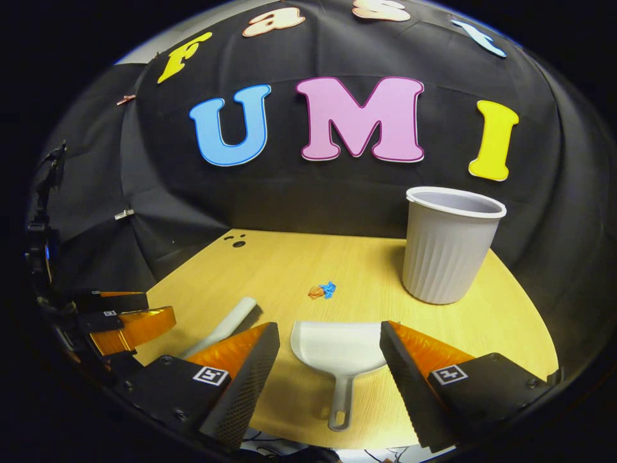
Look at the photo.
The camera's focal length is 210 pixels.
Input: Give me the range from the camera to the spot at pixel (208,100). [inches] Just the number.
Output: 21.6
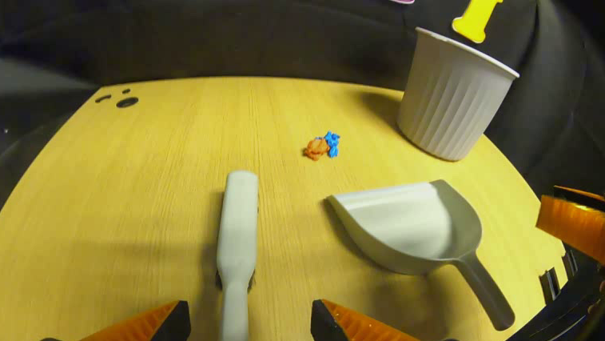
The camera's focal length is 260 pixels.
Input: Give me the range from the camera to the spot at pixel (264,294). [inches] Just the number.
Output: 8.4
